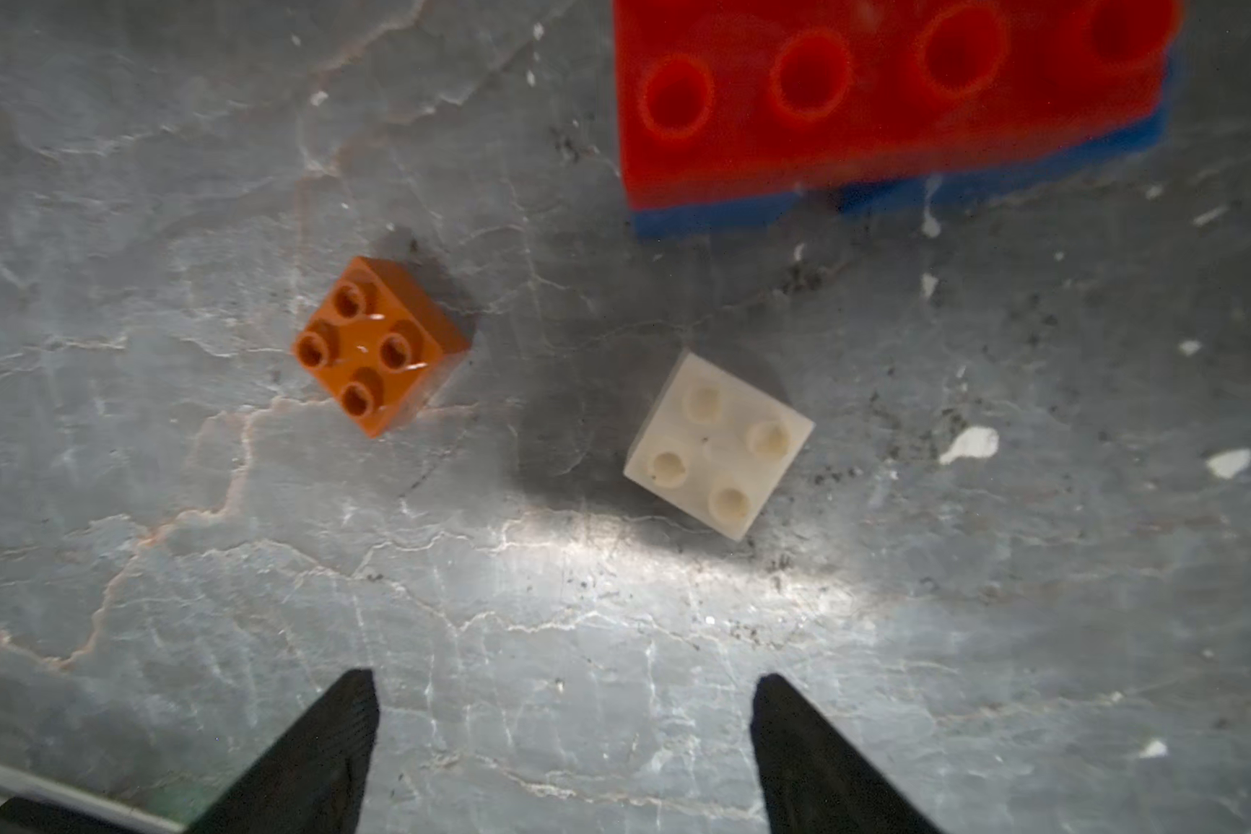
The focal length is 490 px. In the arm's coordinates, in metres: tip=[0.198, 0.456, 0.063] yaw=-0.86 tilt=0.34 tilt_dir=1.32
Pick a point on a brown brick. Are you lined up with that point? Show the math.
Brown brick: pixel (378, 343)
Going straight down, the gripper lands at: (607, 573)
Offset right in the picture ~ -0.054 m
Offset up in the picture ~ 0.062 m
Picture right, in the arm's axes = (cos(yaw), sin(yaw)) = (cos(-0.86), sin(-0.86)) = (0.652, -0.758)
Picture up, in the arm's axes = (-sin(yaw), cos(yaw)) = (0.758, 0.652)
Move = offset right * picture right + offset up * picture up = -0.054 * (0.652, -0.758) + 0.062 * (0.758, 0.652) = (0.012, 0.081) m
New position = tip + move = (0.198, 0.456) + (0.012, 0.081) = (0.210, 0.537) m
Distance to move = sqrt(0.012**2 + 0.081**2) = 0.082 m
Lined up (within 0.02 m)? 0.082 >= 0.02, so no
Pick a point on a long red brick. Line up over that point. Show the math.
Long red brick: pixel (877, 81)
Going straight down, the gripper lands at: (607, 573)
Offset right in the picture ~ 0.040 m
Offset up in the picture ~ 0.095 m
Picture right, in the arm's axes = (cos(yaw), sin(yaw)) = (cos(-0.86), sin(-0.86)) = (0.652, -0.758)
Picture up, in the arm's axes = (-sin(yaw), cos(yaw)) = (0.758, 0.652)
Move = offset right * picture right + offset up * picture up = 0.040 * (0.652, -0.758) + 0.095 * (0.758, 0.652) = (0.098, 0.032) m
New position = tip + move = (0.198, 0.456) + (0.098, 0.032) = (0.296, 0.488) m
Distance to move = sqrt(0.098**2 + 0.032**2) = 0.103 m
Lined up before moving (within 0.02 m)? 0.103 >= 0.02, so no
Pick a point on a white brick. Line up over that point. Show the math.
White brick: pixel (720, 442)
Going straight down, the gripper lands at: (607, 573)
Offset right in the picture ~ 0.027 m
Offset up in the picture ~ 0.043 m
Picture right, in the arm's axes = (cos(yaw), sin(yaw)) = (cos(-0.86), sin(-0.86)) = (0.652, -0.758)
Picture up, in the arm's axes = (-sin(yaw), cos(yaw)) = (0.758, 0.652)
Move = offset right * picture right + offset up * picture up = 0.027 * (0.652, -0.758) + 0.043 * (0.758, 0.652) = (0.050, 0.008) m
New position = tip + move = (0.198, 0.456) + (0.050, 0.008) = (0.248, 0.464) m
Distance to move = sqrt(0.050**2 + 0.008**2) = 0.051 m
Lined up before moving (within 0.02 m)? 0.051 >= 0.02, so no
